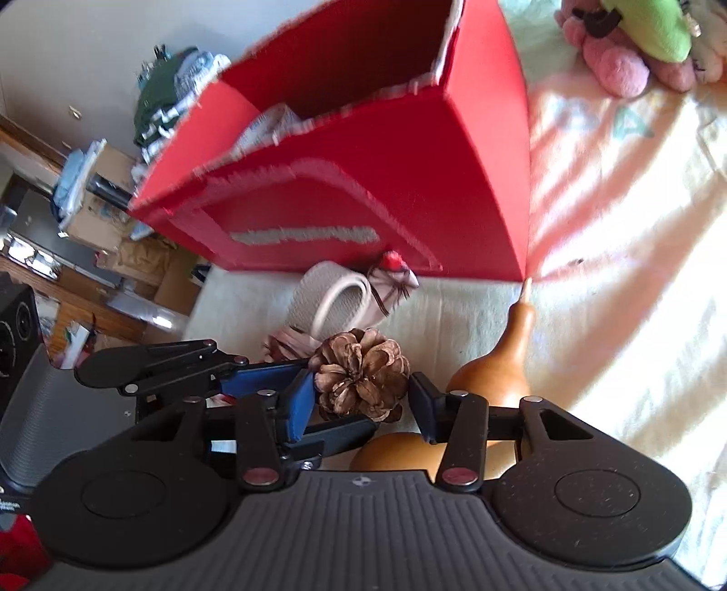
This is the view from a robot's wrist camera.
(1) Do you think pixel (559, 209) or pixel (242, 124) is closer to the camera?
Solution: Pixel (559, 209)
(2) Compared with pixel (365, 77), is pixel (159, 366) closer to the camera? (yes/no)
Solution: Yes
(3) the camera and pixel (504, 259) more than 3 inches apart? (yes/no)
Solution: Yes
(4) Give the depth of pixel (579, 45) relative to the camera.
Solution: Around 7.0 inches
